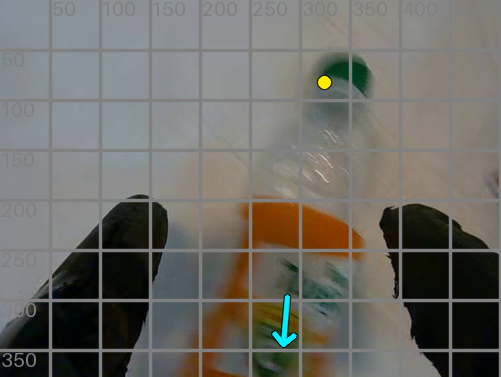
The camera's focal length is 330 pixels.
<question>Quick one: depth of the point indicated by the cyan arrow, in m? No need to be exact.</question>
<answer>approx. 0.11 meters</answer>
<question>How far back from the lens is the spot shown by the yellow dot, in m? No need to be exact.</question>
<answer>approx. 0.16 meters</answer>
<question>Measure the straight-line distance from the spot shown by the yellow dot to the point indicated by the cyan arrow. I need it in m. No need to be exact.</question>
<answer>approx. 0.12 meters</answer>
